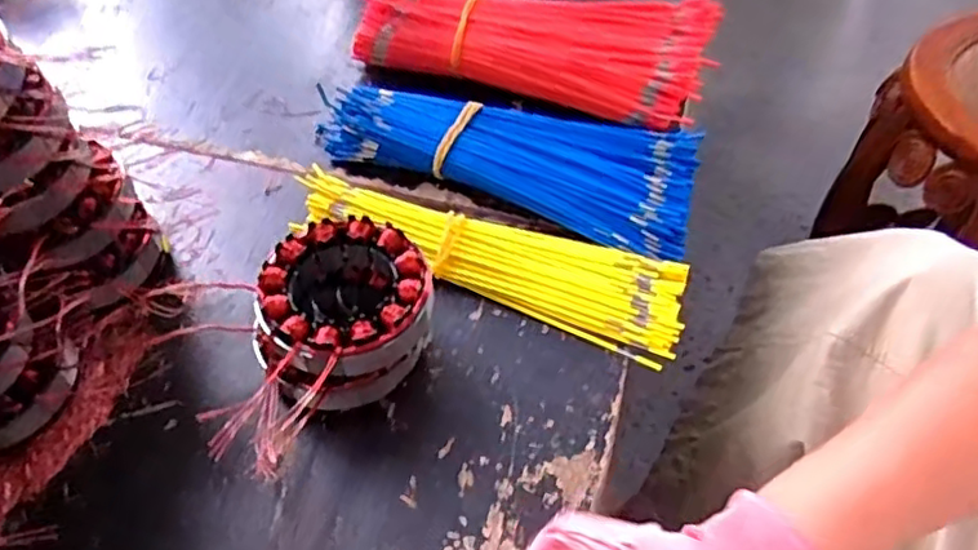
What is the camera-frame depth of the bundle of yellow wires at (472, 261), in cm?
46.2
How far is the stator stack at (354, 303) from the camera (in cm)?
40.3
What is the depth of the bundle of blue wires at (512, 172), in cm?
49.8
